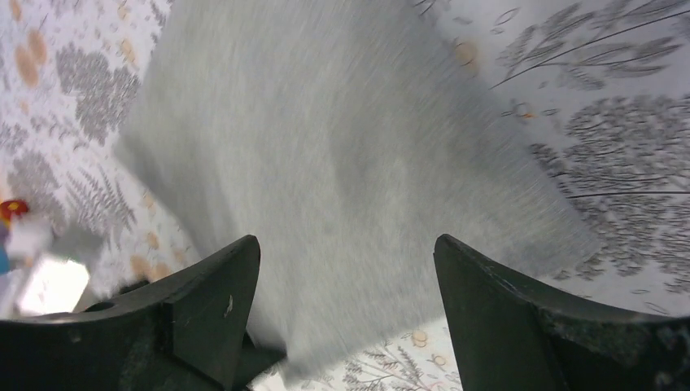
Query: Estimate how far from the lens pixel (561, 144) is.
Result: 15.3 cm
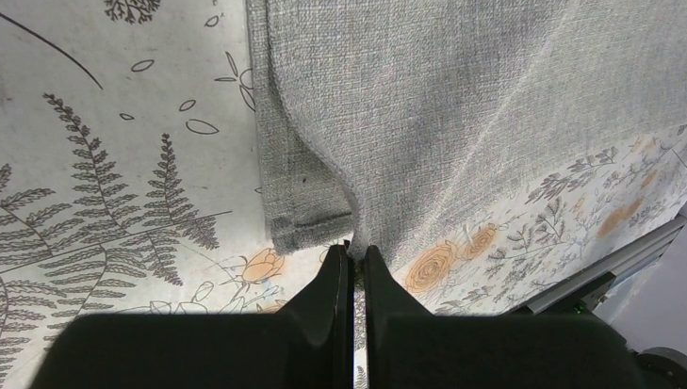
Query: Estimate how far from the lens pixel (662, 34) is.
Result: 24.0 cm
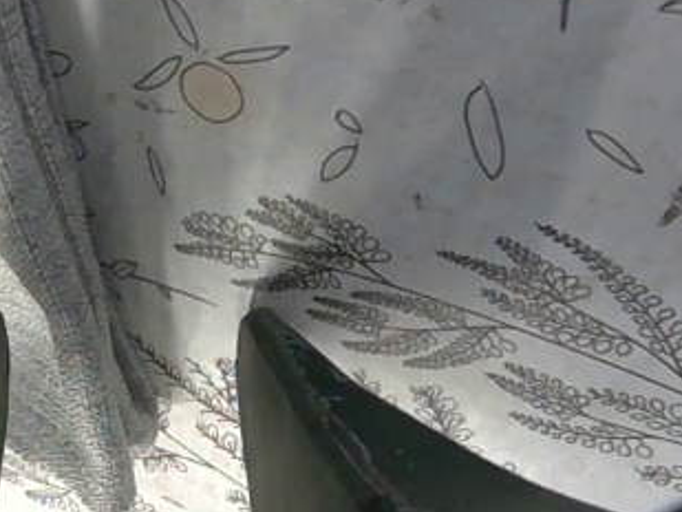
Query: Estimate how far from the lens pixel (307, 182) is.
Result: 12.9 cm
